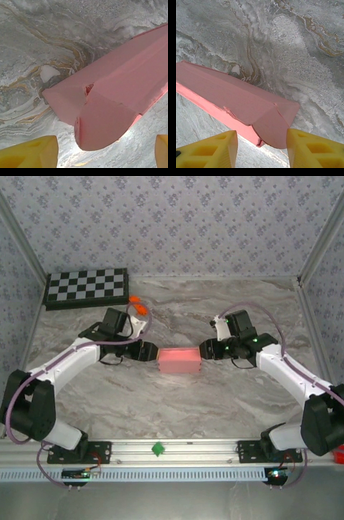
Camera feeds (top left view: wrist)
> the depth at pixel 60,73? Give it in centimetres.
21.3 centimetres, roughly.
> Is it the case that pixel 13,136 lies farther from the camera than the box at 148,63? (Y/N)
Y.
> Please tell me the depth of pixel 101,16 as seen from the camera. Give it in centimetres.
Roughly 24.3 centimetres.
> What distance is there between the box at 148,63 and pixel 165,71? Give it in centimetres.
It's about 1.6 centimetres.
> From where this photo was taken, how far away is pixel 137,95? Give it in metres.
Approximately 0.090 metres.
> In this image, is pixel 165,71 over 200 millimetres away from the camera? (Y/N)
N.
